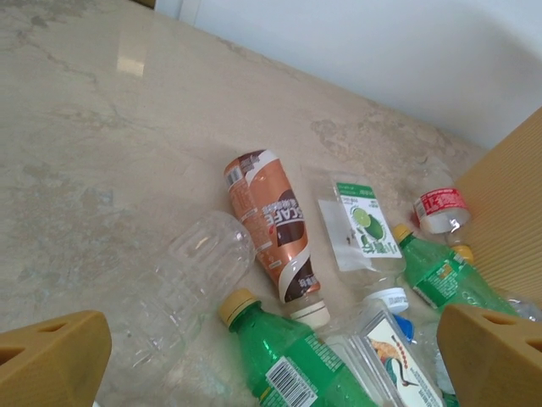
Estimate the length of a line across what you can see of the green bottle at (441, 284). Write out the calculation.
True span ≈ 6.1 cm
Endpoints: (426, 302), (464, 261)
Span in the image = √((464 - 426)² + (302 - 261)²) = 56 px
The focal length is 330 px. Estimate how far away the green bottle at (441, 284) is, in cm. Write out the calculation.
Depth = focal length · true span / span in the image = 330 · 6.1 / 56 = 35.9 cm
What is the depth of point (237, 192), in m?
0.300
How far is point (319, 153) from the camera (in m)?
0.456
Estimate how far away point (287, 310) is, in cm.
28.3
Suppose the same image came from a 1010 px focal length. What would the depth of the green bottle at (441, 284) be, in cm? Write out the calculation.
Depth = focal length · true span / span in the image = 1010 · 6.1 / 56 = 110.0 cm
